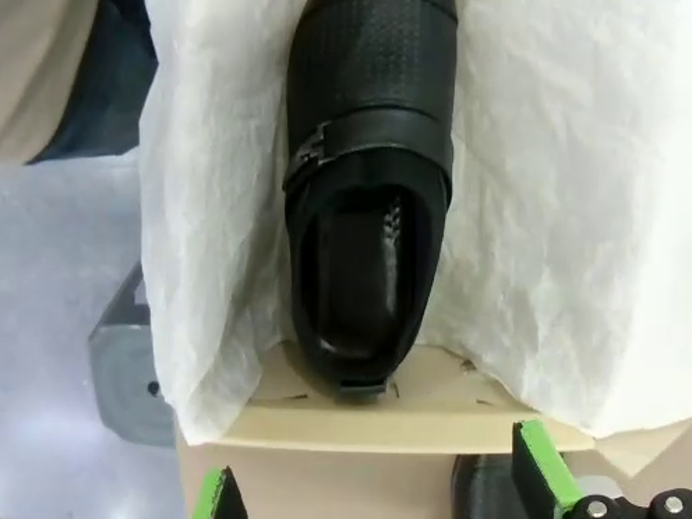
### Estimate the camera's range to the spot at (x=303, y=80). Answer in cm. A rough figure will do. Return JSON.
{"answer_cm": 21}

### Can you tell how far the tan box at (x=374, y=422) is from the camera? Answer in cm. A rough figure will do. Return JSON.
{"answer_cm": 24}

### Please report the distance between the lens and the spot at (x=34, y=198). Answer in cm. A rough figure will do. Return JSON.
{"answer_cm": 113}

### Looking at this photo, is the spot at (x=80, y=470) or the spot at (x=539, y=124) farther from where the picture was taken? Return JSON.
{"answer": "spot at (x=80, y=470)"}

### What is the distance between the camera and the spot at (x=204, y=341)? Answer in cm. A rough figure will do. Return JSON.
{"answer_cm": 21}

